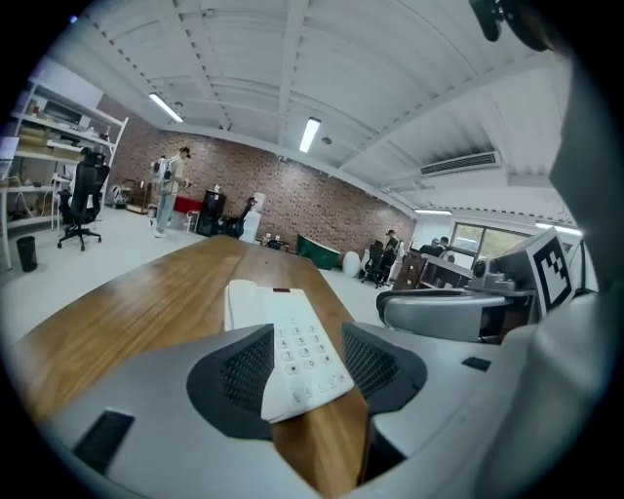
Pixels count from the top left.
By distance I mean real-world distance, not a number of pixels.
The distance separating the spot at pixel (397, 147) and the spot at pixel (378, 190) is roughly 1.79 m.
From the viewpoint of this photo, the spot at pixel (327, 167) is 3.40 m away.
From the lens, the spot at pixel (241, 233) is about 2.60 m away.
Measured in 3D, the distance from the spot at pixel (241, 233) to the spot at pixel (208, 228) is 0.92 m.
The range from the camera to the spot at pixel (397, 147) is 2.06 m.
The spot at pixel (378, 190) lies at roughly 3.80 m from the camera.
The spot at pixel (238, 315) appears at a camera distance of 0.16 m.
